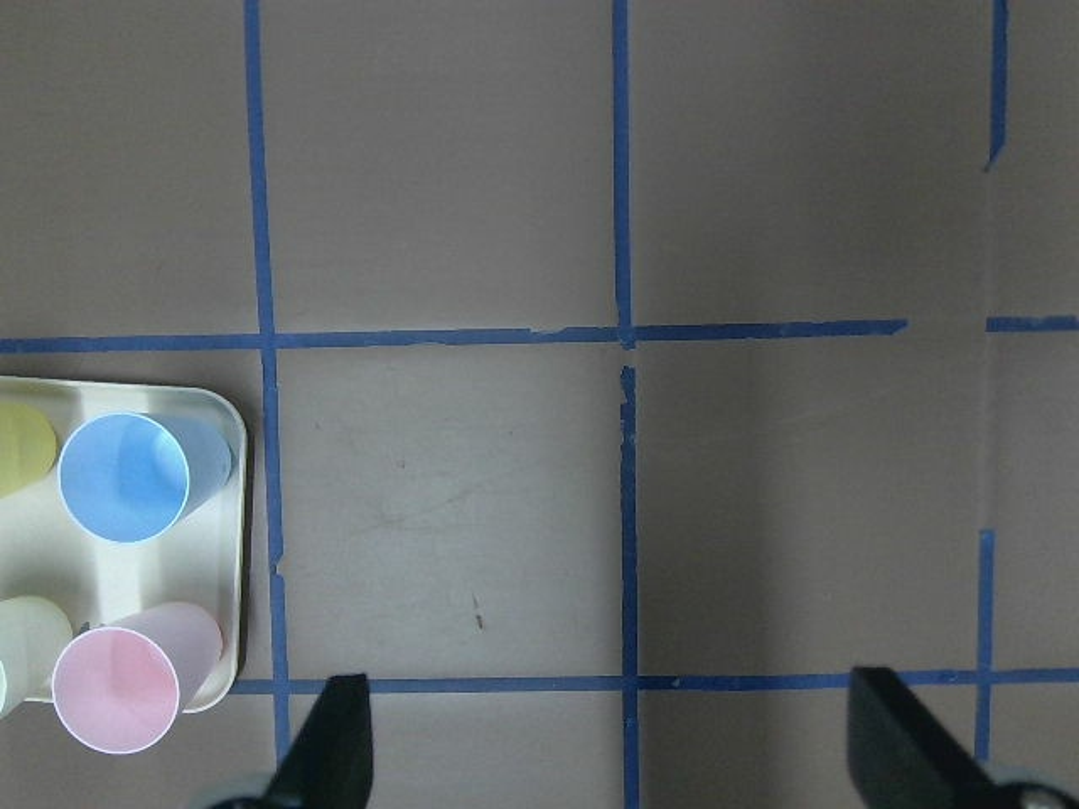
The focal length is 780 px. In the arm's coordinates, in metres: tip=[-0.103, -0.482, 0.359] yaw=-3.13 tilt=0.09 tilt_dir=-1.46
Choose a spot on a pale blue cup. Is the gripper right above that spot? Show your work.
Pale blue cup: at (137, 471)
Going straight down, the gripper lands at: (572, 477)
Error right in the picture ~ -0.281 m
Error up in the picture ~ 0.013 m
Picture right, in the arm's axes = (cos(yaw), sin(yaw)) = (cos(-3.13), sin(-3.13)) = (-1.000, -0.012)
Picture up, in the arm's axes = (-sin(yaw), cos(yaw)) = (0.012, -1.000)
Move = error right * picture right + error up * picture up = -0.281 * (-1.000, -0.012) + 0.013 * (0.012, -1.000) = (0.281, -0.010) m
New position = tip + move = (-0.103, -0.482) + (0.281, -0.010) = (0.178, -0.492) m
Distance to move = sqrt(0.281**2 + (-0.010)**2) = 0.281 m
Lined up (within 0.02 m)? 0.281 >= 0.02, so no
